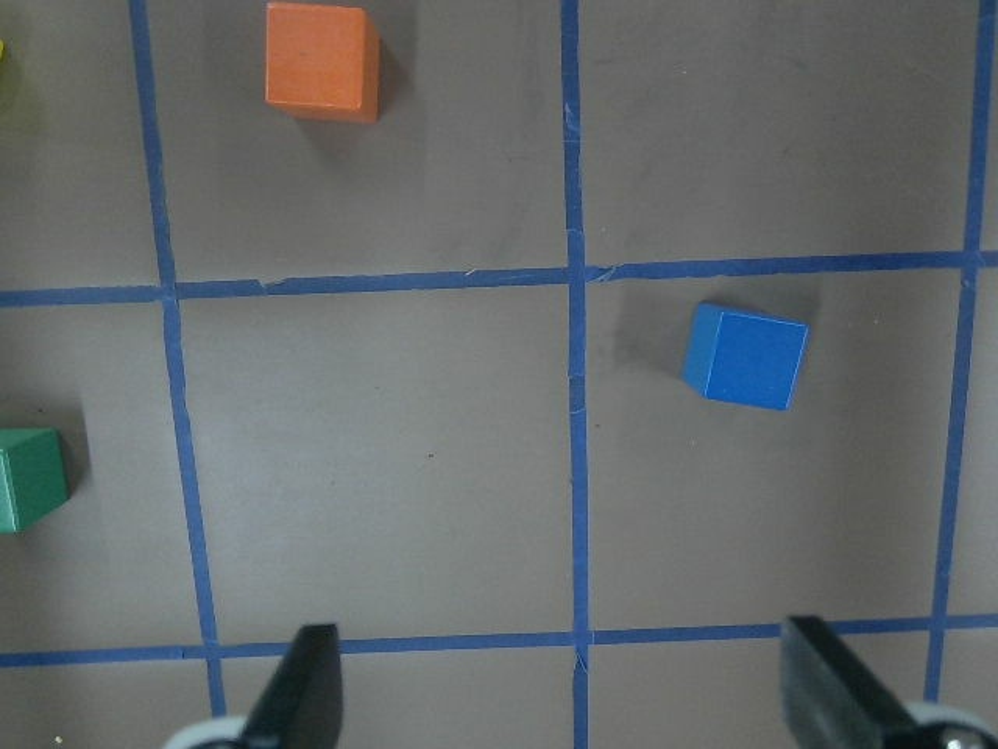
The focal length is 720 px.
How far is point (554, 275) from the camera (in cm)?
43.4
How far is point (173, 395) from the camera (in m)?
0.45
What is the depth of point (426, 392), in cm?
44.7
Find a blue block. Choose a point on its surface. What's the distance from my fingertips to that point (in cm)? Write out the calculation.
Where the fingertips would meet: pixel (557, 640), depth ≈ 16.0 cm
Blue block: pixel (743, 354), depth ≈ 39.3 cm
Ahead = object depth - fingertip depth = 39.3 - 16.0 = 23.3 cm
Right of the fingertips ≈ 11.7 cm
Down from the fingertips ≈ -6.8 cm
Straight-line distance = sqrt(ahead^2 + right^2 + down^2) = sqrt(23.3^2 + 11.7^2 + (-6.8)^2) = 26.9 cm
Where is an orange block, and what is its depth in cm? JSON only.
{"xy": [320, 46], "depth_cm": 36.4}
